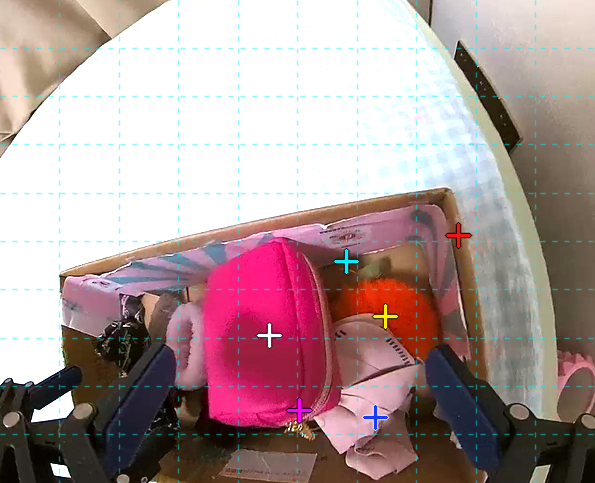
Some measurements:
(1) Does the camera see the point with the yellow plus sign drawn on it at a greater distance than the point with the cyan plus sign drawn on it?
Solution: No.
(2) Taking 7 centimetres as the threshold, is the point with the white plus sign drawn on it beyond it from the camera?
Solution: Yes.
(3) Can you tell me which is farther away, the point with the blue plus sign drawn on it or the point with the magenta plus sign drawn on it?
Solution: The point with the blue plus sign drawn on it.
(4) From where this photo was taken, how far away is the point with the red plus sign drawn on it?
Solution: 12.6 centimetres.
